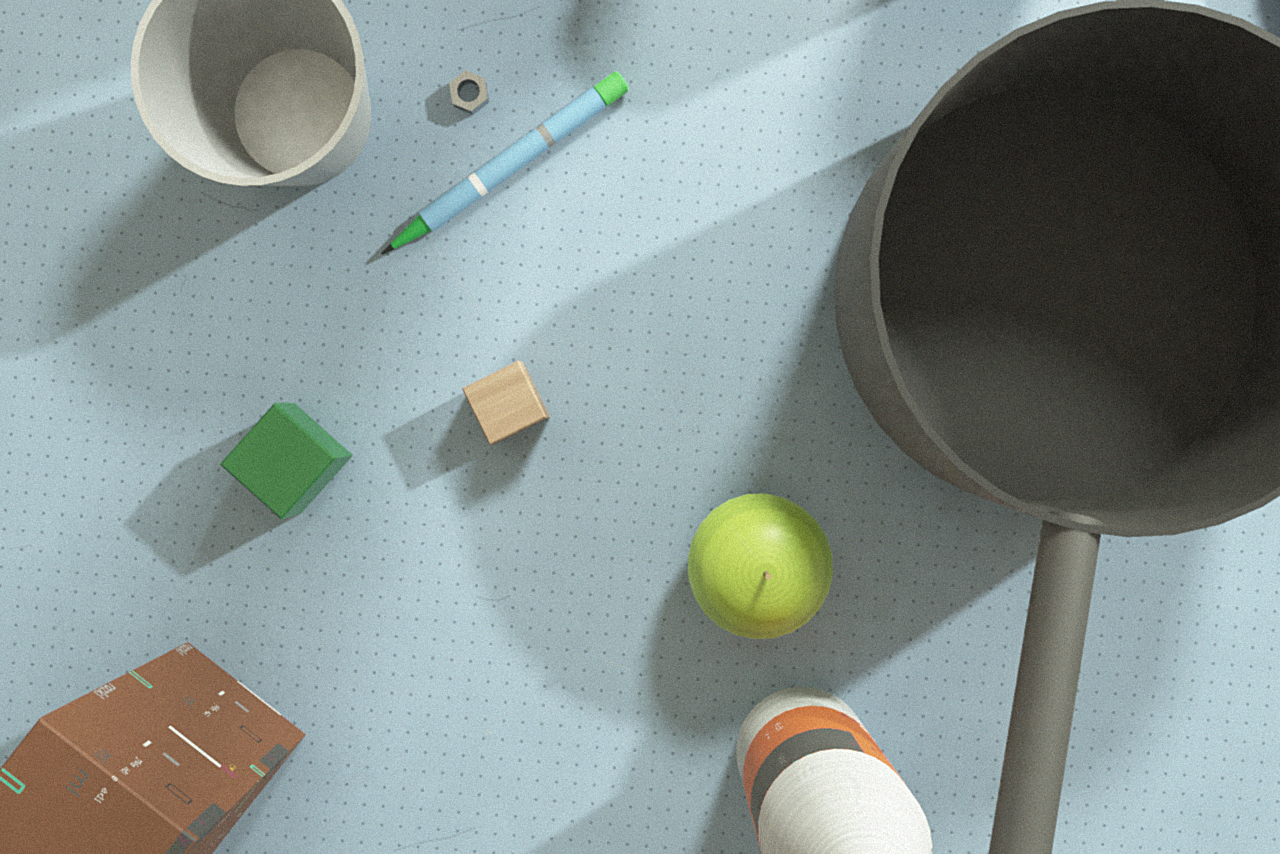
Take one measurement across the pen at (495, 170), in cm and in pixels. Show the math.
Real span ≈ 13.4 cm
Edge pixels: (381, 253), (623, 79)
Apparent span = √((623 - 381)² + (253 - 79)²) = 298 px
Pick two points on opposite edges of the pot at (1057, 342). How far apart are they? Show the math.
Real span ≈ 29.8 cm
Edge pixels: (1057, 12), (1057, 823)
Apparent span = 823 - 12 = 811 px
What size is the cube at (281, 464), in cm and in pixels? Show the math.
Real span ≈ 4.1 cm
Edge pixels: (254, 495), (318, 424)
Apparent span = √((318 - 254)² + (495 - 424)²) = 96 px
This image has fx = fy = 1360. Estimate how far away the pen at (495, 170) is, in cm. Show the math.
Distance = focal length × real span / apparent span = 1360 × 13.4 / 298 = 61.2 cm
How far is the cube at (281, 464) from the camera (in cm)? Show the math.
Distance = focal length × real span / apparent span = 1360 × 4.1 / 96 = 58.1 cm
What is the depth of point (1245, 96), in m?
0.551
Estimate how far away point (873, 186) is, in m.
0.547
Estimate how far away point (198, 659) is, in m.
0.612
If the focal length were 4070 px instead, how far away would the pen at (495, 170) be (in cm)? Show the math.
Distance = focal length × real span / apparent span = 4070 × 13.4 / 298 = 183.0 cm
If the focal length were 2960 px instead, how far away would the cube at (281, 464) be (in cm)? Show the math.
Distance = focal length × real span / apparent span = 2960 × 4.1 / 96 = 126.4 cm
